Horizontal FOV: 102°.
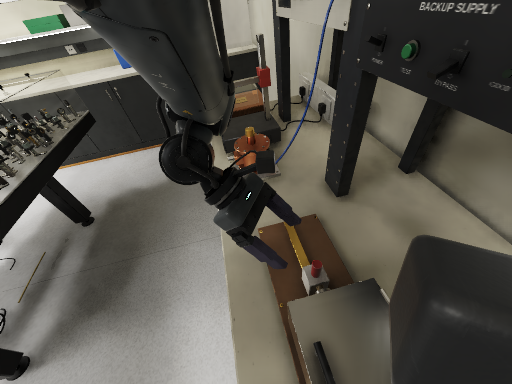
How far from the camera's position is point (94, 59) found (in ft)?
8.532

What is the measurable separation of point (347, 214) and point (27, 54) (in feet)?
12.189

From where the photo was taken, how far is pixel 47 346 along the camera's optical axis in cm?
127.2

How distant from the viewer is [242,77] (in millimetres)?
2523

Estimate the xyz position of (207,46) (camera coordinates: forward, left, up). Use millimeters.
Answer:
(139, 32, 97)

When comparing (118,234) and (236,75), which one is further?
(236,75)

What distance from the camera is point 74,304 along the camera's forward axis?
1.437 meters

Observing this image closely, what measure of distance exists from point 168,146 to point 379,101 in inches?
31.87

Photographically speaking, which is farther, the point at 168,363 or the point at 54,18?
the point at 54,18

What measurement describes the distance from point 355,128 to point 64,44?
3326 mm

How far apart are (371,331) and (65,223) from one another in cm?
265.7

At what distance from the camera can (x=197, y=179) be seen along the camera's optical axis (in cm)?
28.5

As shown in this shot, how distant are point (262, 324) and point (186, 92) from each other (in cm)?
43.6

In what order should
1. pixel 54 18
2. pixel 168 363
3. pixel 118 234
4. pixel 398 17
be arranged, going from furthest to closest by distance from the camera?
pixel 54 18 > pixel 118 234 > pixel 168 363 > pixel 398 17

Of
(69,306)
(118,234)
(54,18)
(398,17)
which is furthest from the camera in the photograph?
(54,18)

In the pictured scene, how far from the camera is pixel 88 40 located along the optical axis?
2328 millimetres

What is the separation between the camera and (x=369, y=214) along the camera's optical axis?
1.884ft

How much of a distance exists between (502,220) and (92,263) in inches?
89.11

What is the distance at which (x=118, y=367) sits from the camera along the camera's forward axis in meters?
1.150

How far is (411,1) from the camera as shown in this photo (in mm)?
266

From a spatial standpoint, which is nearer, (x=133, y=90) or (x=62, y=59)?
(x=133, y=90)

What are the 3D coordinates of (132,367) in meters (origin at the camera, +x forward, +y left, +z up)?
(1.142, 0.675, -0.960)

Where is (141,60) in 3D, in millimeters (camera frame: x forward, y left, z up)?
(131, 72, 82)
